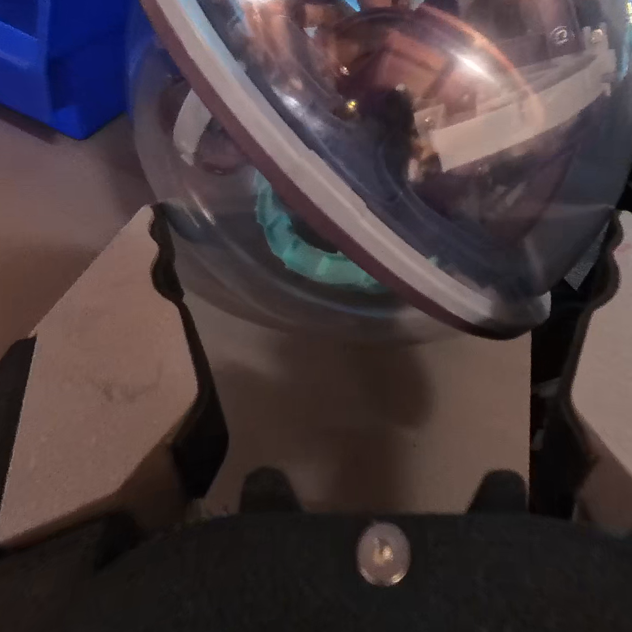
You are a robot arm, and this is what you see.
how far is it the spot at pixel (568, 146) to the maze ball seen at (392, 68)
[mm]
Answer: 43 millimeters
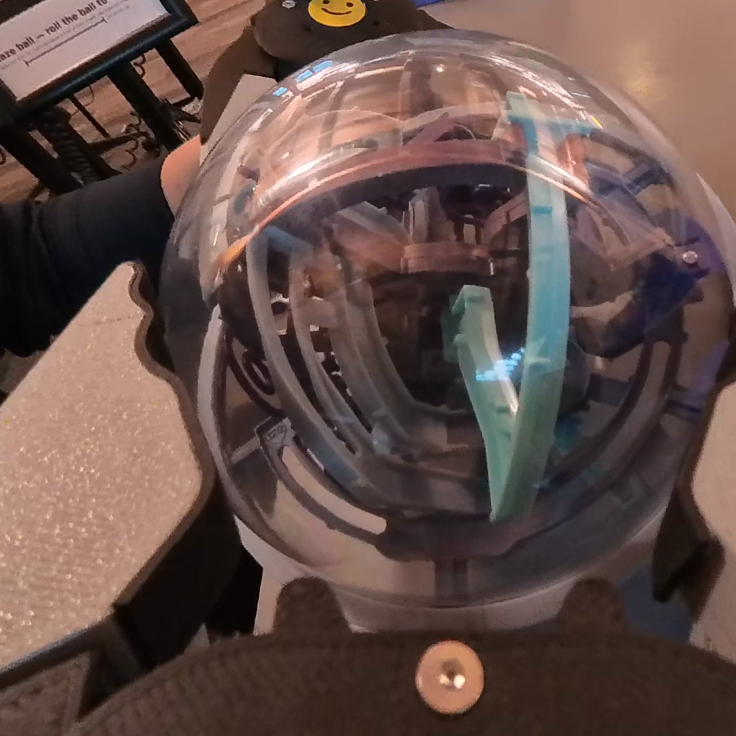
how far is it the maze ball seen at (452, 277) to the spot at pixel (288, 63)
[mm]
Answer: 165 millimeters
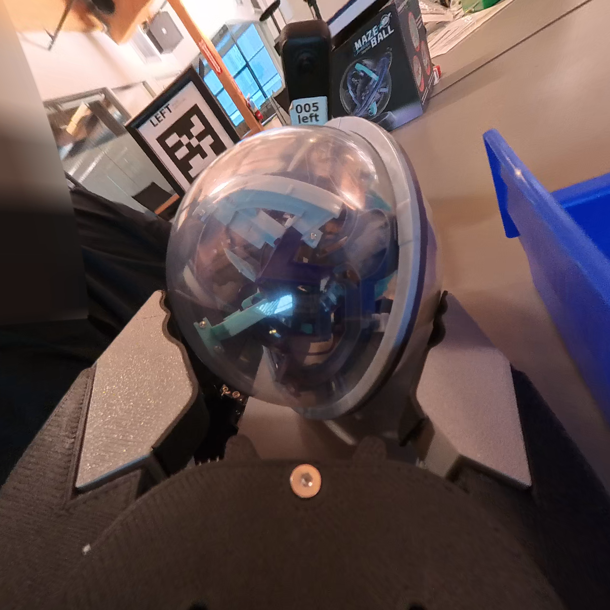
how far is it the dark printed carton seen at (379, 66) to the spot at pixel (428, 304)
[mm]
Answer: 548 millimeters
